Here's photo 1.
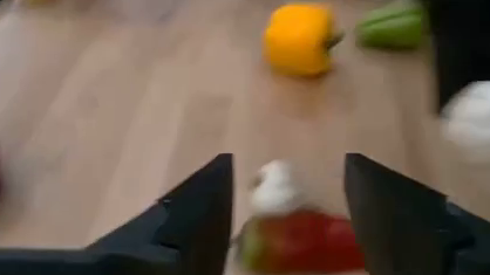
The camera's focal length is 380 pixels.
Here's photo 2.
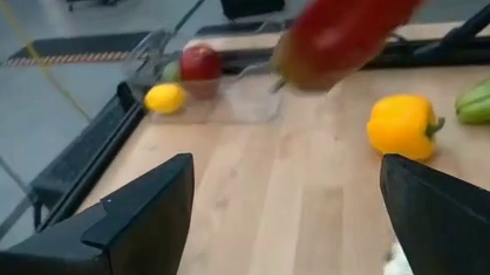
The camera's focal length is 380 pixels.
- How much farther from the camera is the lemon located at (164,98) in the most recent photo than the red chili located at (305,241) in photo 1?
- 343mm
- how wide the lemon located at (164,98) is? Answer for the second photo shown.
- approx. 51mm
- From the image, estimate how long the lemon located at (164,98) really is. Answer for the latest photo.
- approx. 72mm
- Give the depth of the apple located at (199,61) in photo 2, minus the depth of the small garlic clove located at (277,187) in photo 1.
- 340mm
